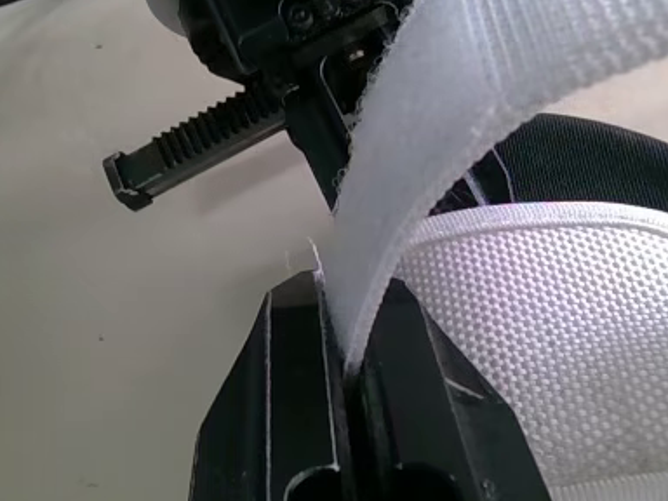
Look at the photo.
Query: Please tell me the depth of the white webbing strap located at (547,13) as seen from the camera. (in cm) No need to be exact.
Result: 6 centimeters
